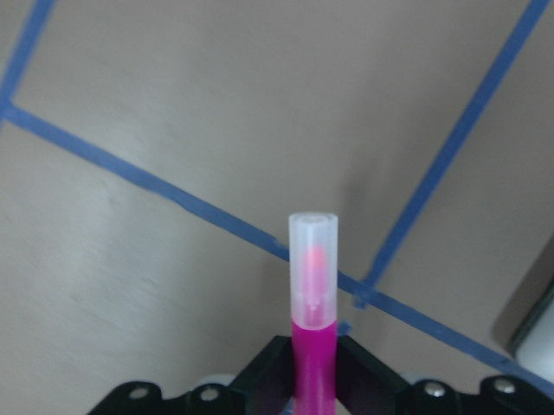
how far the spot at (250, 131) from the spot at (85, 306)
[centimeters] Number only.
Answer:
14.7
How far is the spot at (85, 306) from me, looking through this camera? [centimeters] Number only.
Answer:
24.6
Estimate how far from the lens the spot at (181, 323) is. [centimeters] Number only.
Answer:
24.9
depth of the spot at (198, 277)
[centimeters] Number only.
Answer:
24.5
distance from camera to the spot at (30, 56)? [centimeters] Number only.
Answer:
22.2
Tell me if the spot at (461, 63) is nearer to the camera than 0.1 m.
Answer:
No.
